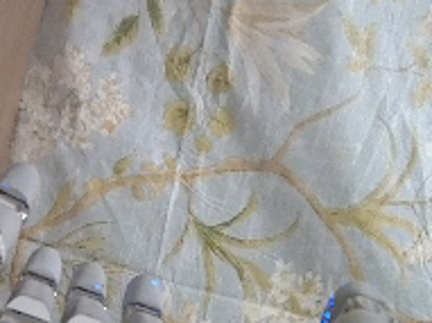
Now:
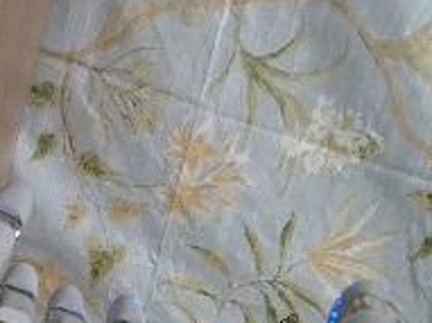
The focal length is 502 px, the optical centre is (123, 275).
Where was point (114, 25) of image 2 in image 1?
[64, 202]
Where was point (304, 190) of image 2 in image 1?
out of view
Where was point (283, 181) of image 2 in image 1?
out of view
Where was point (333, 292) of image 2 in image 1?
out of view
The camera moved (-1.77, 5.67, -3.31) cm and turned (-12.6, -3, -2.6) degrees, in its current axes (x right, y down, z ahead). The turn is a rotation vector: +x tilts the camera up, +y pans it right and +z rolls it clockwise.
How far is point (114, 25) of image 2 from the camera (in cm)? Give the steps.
Same point in image 1: (64, 202)
Lens distortion: small, but non-square pixels can throw off triangulation
Depth ~ 50.7 cm
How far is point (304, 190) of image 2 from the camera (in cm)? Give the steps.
Same point in image 1: out of view, so can't triangulate
Depth ~ 54.7 cm
